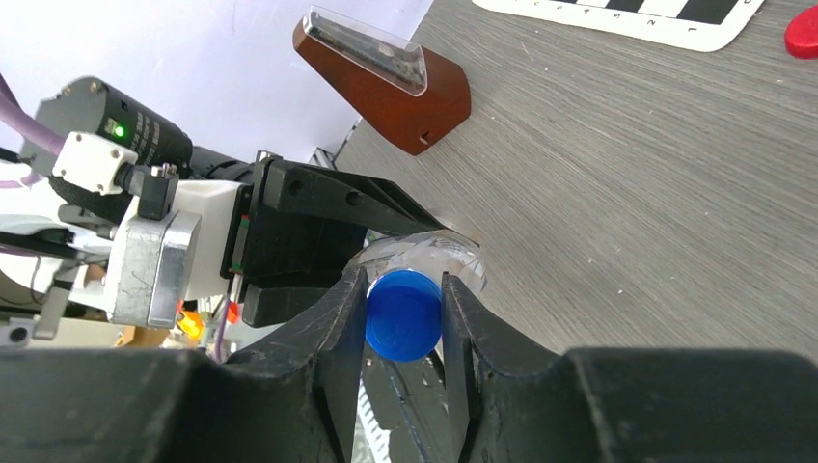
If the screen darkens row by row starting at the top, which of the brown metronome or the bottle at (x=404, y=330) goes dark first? the brown metronome
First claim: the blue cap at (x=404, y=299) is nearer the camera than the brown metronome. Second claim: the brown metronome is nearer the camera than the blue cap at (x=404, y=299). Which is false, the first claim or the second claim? the second claim
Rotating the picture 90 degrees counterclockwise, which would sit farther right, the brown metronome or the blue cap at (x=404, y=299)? the blue cap
